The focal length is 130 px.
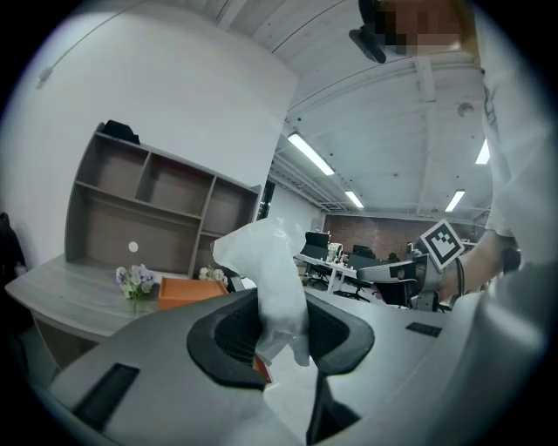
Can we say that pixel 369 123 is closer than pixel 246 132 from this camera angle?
No

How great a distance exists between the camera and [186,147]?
54.6cm

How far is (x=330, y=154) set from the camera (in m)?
2.426

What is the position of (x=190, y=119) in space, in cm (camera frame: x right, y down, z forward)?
(-48.5, -56.4, 52.7)

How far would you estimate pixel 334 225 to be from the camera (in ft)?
17.477

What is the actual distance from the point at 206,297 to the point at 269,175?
11.464 feet

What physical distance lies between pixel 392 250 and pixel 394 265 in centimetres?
505.5

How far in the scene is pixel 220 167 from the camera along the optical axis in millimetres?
683

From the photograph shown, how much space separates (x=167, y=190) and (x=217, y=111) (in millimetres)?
558

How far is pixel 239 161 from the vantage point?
29.76 inches

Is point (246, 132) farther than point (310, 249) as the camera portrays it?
No

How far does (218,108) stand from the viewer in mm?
612

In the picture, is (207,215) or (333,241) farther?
(333,241)

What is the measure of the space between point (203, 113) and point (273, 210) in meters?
3.678

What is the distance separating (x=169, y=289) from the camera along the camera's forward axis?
34.2 centimetres

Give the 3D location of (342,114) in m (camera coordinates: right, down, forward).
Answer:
(0.911, -1.541, 1.446)

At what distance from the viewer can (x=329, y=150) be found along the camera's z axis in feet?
7.562

